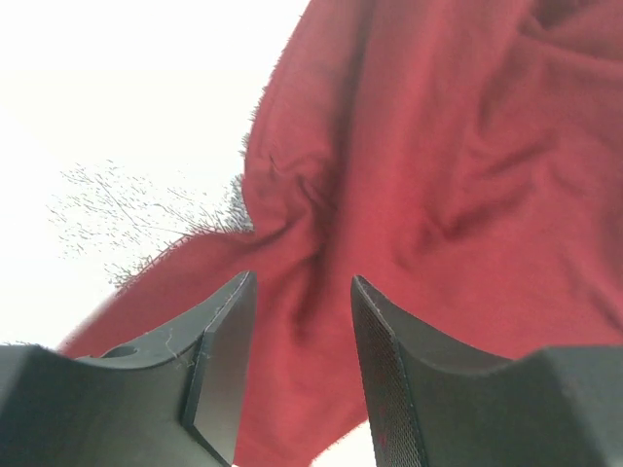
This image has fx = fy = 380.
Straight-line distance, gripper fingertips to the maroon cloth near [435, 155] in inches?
4.7 inches
